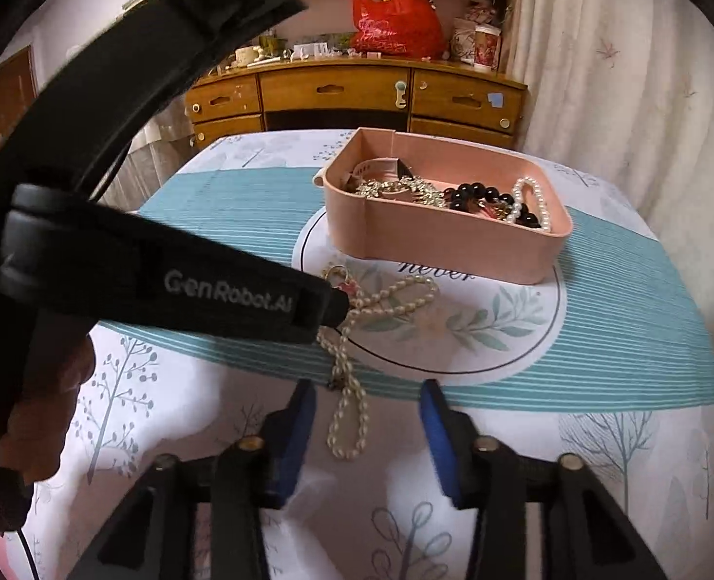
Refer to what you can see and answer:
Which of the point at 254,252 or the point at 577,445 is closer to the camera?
the point at 577,445

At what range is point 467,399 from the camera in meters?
0.14

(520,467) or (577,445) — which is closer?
(520,467)

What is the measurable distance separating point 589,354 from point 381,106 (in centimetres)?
89.3

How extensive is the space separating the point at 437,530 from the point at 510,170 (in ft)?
0.93

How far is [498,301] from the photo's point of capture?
177 millimetres

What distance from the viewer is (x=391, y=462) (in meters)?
0.12

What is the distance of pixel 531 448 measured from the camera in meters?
0.11

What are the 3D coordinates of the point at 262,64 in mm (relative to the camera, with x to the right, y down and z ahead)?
(-340, -810, 798)

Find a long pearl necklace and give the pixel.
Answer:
[341, 360]

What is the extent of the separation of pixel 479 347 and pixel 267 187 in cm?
24.2

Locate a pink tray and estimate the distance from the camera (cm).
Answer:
(444, 246), 18.1 cm

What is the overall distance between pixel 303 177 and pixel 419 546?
30.7cm

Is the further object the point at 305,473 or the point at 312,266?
the point at 312,266

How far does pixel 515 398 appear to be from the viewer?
0.437 feet

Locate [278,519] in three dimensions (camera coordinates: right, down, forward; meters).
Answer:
(-0.036, 0.100, 0.099)

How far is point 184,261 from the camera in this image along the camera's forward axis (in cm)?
4.7

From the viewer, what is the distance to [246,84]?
0.79 meters

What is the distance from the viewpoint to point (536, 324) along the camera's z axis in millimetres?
164
